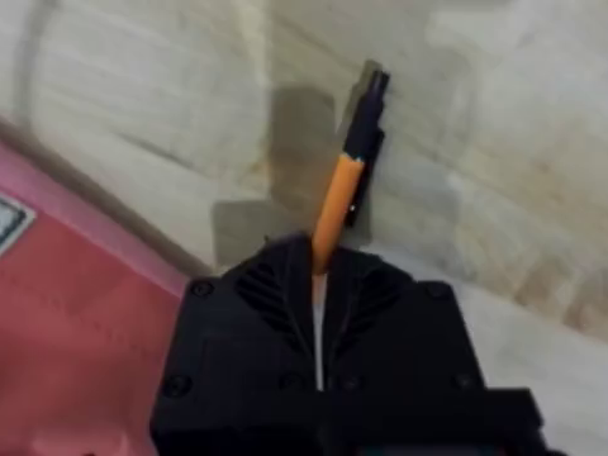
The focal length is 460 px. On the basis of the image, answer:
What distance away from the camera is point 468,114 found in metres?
0.182

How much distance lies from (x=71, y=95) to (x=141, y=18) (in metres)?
0.038

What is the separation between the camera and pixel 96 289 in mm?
176

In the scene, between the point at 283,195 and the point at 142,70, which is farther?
the point at 283,195

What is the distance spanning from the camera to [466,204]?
0.202 metres

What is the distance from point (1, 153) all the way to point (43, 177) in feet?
0.049

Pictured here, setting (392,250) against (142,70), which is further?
(392,250)

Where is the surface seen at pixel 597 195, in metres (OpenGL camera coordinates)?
(0.132, 0.015, -0.205)

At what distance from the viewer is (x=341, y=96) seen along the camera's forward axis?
0.175 m

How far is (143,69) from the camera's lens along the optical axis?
0.165 meters

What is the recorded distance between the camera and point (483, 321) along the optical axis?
23.7cm

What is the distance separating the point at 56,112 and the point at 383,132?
121 millimetres

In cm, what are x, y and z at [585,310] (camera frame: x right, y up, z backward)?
(14.7, -4.3, -23.9)

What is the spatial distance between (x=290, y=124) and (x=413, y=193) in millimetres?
61

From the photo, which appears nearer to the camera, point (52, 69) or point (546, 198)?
point (52, 69)

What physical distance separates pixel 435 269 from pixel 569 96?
92 millimetres

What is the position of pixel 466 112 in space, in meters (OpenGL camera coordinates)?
(0.065, 0.046, -0.182)

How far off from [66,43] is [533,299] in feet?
0.763

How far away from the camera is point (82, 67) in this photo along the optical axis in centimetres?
16.4

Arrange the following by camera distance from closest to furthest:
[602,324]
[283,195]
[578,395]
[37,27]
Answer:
1. [37,27]
2. [283,195]
3. [602,324]
4. [578,395]

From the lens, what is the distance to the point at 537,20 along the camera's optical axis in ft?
0.548

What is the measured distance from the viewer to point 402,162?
190 mm

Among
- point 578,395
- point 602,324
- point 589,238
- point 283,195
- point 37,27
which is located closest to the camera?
point 37,27
